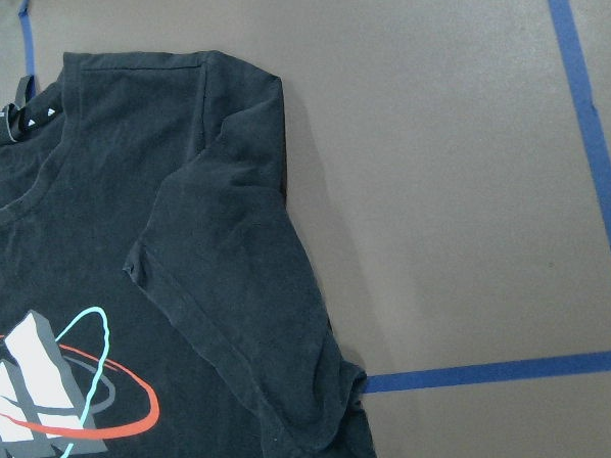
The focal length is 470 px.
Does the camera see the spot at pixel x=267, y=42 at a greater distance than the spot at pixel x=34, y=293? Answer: no
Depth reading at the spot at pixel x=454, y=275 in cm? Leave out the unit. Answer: 26.8
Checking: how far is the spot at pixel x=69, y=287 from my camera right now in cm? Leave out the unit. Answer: 37.0
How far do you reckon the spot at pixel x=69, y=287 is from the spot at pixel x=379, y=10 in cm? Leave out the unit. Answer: 30.4
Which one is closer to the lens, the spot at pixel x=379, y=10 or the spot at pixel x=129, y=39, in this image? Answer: spot at pixel x=379, y=10
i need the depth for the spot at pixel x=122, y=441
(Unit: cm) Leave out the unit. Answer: 33.9
